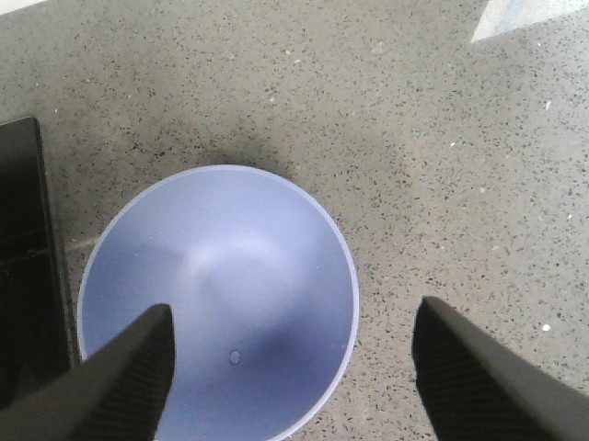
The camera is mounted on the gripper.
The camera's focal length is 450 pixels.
Q1. Along the viewing direction, how far away is the spot at (469, 20)? Tell me briefly.
A1. Approximately 349 mm.

Q2. Need the closer of the spot at (516, 245) and the spot at (23, 101) to the camera. Answer in a sentence.
A2. The spot at (516, 245) is in front.

Q3. What's the camera depth reading for the spot at (297, 53)? Tell me briefly.
A3. 355 mm or so.

Q4. Depth-wise, which is further back, the spot at (19, 41) or the spot at (5, 368)? Answer in a sentence.
A4. That would be the spot at (19, 41).

Q5. What's the straight distance from the spot at (295, 100) over to the spot at (516, 245)? Tell me briefly.
A5. About 187 mm, straight-line.

